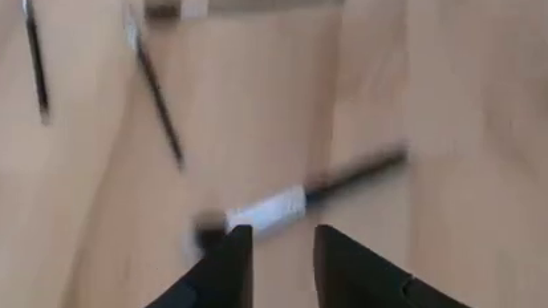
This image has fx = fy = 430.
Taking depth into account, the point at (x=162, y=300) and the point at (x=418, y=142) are 23.3 centimeters apart.
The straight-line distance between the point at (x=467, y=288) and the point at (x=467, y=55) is 15.8 centimeters.
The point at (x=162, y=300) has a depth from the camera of 6.5 centimeters.
